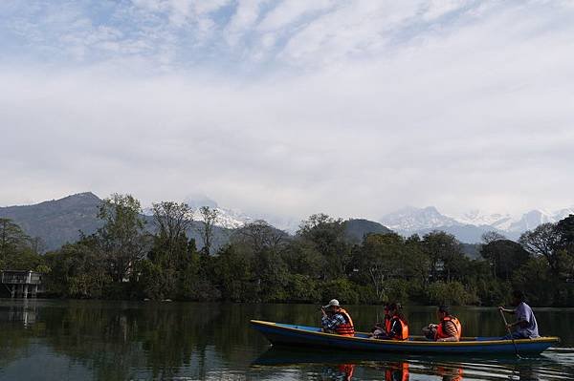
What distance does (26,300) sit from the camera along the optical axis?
196ft

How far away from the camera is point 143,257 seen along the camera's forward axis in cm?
7331

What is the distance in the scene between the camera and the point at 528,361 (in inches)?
811

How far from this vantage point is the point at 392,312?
70.5 ft

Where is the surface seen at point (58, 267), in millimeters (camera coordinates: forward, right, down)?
(68125, -27376, 9297)

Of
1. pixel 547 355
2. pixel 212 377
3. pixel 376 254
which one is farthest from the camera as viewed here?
pixel 376 254

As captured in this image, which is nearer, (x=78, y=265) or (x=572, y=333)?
(x=572, y=333)

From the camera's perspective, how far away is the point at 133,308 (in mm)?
48062

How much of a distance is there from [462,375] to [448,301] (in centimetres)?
6201

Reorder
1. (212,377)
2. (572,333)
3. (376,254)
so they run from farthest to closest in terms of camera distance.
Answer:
(376,254) → (572,333) → (212,377)

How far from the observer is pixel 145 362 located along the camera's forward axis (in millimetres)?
17391

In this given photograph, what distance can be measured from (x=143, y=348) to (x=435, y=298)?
62.5m

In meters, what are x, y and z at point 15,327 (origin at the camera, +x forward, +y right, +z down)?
(27.52, -13.14, 6.63)

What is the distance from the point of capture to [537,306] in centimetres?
7969

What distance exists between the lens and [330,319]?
71.6 ft

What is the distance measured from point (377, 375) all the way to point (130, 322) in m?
20.1

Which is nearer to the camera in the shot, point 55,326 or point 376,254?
point 55,326

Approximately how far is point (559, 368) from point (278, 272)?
55676 mm

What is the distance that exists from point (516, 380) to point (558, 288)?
229 ft

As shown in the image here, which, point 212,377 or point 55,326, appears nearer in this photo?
point 212,377

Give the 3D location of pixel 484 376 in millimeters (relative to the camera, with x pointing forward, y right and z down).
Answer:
(17219, 5991, 5657)

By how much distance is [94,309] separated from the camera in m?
44.7

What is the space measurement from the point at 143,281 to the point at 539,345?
54.5 m
